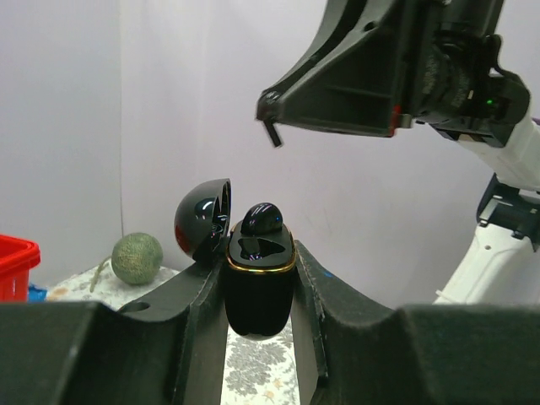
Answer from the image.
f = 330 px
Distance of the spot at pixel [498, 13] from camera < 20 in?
yes
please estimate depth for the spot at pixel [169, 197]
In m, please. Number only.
0.893
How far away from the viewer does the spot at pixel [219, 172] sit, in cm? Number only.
82.3
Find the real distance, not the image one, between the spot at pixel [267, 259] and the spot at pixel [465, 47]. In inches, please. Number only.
10.7
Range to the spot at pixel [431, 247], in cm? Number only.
70.1
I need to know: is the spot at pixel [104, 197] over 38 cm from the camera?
yes
